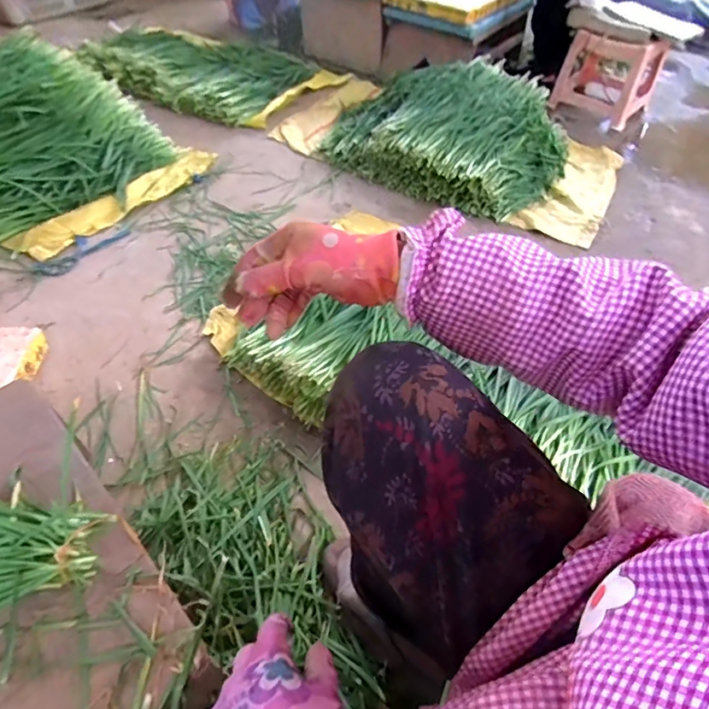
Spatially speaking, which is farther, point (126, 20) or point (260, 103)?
point (126, 20)

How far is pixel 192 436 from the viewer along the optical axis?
84.3 cm

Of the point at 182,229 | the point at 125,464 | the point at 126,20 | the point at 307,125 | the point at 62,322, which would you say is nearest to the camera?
the point at 125,464

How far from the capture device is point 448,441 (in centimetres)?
35.5

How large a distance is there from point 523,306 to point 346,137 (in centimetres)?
122.7

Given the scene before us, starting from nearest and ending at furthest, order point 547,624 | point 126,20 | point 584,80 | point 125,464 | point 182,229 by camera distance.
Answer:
1. point 547,624
2. point 125,464
3. point 182,229
4. point 584,80
5. point 126,20

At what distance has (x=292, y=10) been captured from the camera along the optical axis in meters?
1.961

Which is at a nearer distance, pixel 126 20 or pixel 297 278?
pixel 297 278

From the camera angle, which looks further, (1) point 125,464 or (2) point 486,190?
(2) point 486,190

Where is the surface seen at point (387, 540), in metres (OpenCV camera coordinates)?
(0.024, 0.138, 0.373)

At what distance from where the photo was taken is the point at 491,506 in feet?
1.160

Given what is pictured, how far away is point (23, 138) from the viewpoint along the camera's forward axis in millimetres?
1185

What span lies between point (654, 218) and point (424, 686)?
1.319 m

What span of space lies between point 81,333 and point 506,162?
3.530 ft

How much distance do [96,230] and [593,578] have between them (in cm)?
123.5

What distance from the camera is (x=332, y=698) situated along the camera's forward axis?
1.049 feet

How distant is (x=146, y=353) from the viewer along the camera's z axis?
0.964m

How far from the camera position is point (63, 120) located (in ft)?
4.011

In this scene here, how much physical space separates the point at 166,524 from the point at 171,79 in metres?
1.397

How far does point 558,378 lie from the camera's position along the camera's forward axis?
383mm

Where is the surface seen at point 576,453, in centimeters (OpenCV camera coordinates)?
(31.3, 13.9, 71.0)

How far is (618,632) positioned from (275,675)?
0.203m

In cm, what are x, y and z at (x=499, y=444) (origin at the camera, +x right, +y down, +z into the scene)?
(10.5, 6.6, 36.6)
